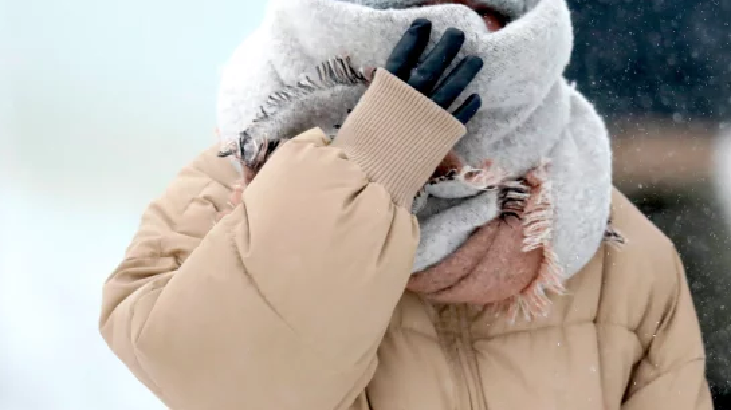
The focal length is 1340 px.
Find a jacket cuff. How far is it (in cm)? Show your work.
Position in the image: (397, 137)
Endpoints: (376, 71), (421, 186)
Apparent span = √((421 - 376)² + (186 - 71)²) = 123 px
Physical span ≈ 12.4 cm
Depth = focal length × physical span / apparent span = 1340 × 12.4 / 123 = 135.1 cm
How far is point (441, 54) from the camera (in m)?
1.355
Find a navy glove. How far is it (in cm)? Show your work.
Position in the image: (436, 67)
Endpoints: (403, 35), (478, 109)
Apparent span = √((478 - 403)² + (109 - 35)²) = 105 px
Physical span ≈ 10.7 cm
Depth = focal length × physical span / apparent span = 1340 × 10.7 / 105 = 136.6 cm
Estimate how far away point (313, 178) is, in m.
1.308
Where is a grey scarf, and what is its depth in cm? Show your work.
Position in the image: (496, 138)
Endpoints: (244, 42), (609, 168)
Apparent span = √((609 - 244)² + (168 - 42)²) = 386 px
Physical span ≈ 42.1 cm
Depth = focal length × physical span / apparent span = 1340 × 42.1 / 386 = 146.2 cm
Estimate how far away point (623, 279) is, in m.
1.552
